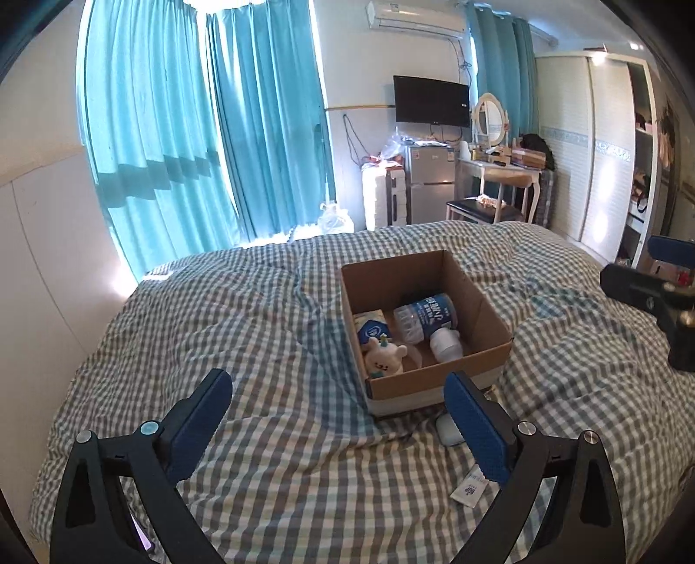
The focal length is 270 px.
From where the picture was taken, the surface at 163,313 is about 0.48 m away.
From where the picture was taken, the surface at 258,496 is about 0.19 m away.
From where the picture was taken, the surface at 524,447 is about 0.06 m away.
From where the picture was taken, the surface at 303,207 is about 2.39 m away.
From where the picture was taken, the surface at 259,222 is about 2.39 m away.
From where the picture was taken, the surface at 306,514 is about 0.18 m away.
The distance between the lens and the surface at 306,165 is 2.17 m.
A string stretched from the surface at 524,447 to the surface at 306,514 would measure 0.21 m.
